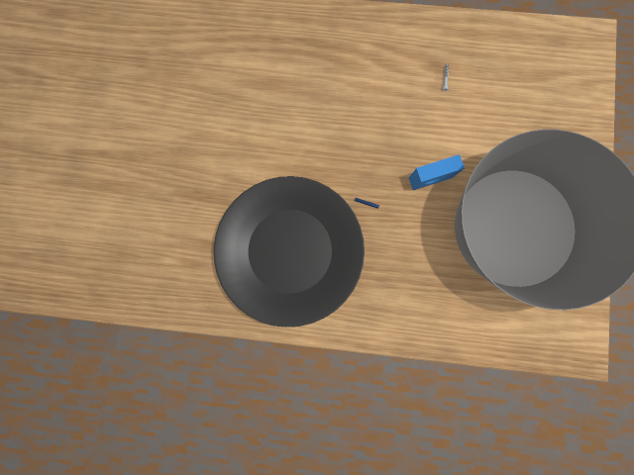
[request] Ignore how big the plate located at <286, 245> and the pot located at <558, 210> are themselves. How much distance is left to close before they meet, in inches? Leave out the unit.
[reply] 5
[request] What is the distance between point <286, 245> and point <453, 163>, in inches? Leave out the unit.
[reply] 10
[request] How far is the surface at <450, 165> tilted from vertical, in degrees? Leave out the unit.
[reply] 89
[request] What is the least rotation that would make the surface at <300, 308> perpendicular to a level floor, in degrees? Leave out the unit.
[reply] 67
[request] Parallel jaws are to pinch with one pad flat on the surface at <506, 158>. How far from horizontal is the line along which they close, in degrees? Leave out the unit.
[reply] 14
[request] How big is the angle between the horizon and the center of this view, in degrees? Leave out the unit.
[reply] 84
